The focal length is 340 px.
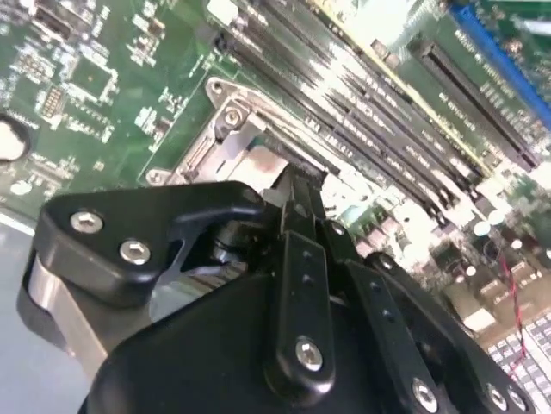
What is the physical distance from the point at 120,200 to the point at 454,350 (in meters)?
0.096

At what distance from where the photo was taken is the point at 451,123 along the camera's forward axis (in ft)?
0.547

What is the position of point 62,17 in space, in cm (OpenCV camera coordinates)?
(-8.0, -7.0, 12.7)

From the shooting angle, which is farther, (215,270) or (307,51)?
(307,51)

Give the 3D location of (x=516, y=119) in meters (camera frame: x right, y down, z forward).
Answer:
(0.121, -0.042, 0.167)

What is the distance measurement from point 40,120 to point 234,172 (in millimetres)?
94

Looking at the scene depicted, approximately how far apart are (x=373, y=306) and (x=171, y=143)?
12.4cm

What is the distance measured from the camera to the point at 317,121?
0.532 feet

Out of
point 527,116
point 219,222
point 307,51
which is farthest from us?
point 527,116

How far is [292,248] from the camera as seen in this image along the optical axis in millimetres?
95

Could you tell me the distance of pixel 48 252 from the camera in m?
0.069

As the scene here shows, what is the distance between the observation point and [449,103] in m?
0.161

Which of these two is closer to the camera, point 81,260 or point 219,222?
point 81,260

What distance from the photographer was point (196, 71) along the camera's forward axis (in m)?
0.150

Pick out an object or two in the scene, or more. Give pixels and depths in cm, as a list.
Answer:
- cpu [263,165]: 16.7 cm

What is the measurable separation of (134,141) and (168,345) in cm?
12.8

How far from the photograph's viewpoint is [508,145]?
0.549 feet

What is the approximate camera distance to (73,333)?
7.0cm
